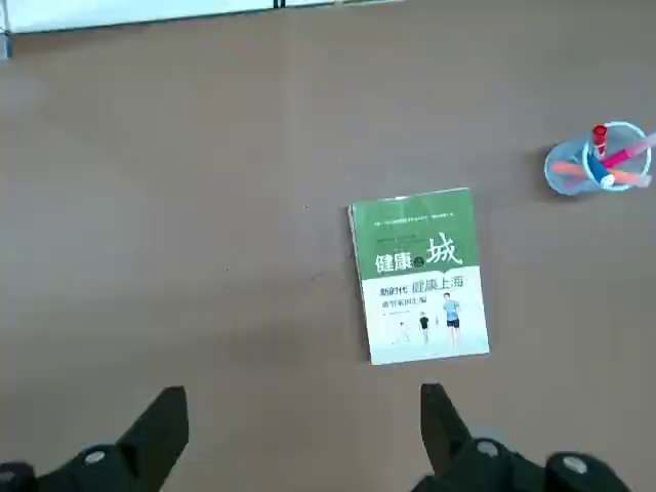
Query: At what distance from the camera does the spot at pixel (551,302) appear?
Result: 617 millimeters.
Query: the depth at the spot at pixel (164,75)?
Result: 608 millimeters.
Query: How far off is the spot at pixel (89,150) from whoever took this picture?
Result: 613 millimeters.
